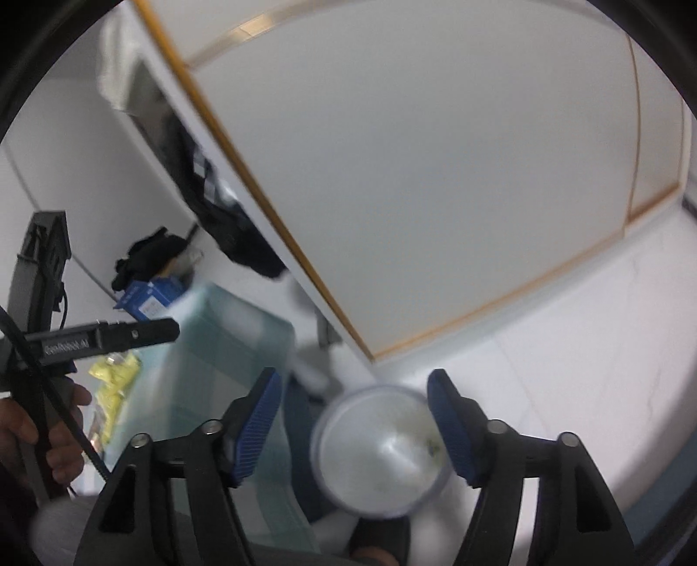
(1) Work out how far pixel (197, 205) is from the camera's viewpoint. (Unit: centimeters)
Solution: 40.2 centimeters or so.
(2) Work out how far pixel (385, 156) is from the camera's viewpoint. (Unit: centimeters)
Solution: 25.1 centimeters or so.
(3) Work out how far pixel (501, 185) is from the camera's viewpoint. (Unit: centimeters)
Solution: 29.5 centimeters or so.
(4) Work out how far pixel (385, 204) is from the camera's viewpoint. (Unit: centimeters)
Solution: 29.1 centimeters or so.
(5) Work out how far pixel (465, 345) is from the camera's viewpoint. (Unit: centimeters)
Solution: 54.4 centimeters or so.
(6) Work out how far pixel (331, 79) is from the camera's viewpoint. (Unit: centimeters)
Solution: 18.2 centimeters or so.
